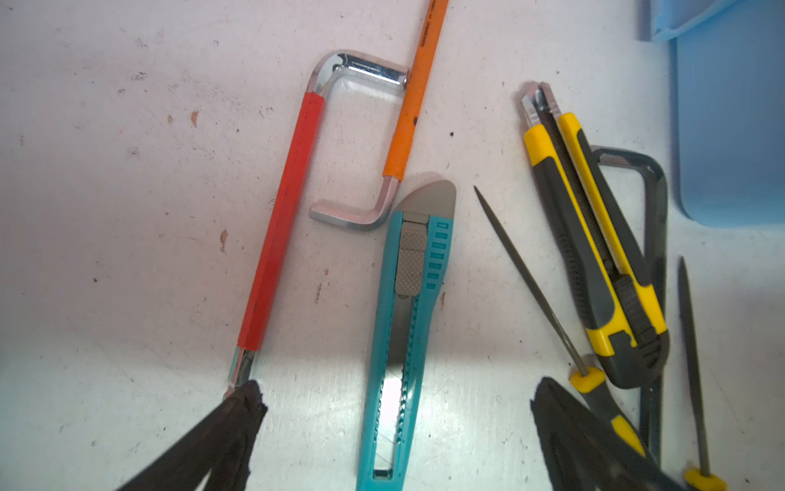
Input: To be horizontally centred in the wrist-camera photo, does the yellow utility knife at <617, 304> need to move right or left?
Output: left
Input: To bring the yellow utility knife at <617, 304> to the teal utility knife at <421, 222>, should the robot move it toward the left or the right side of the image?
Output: left
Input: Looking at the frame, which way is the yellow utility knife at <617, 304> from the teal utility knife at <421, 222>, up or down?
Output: down
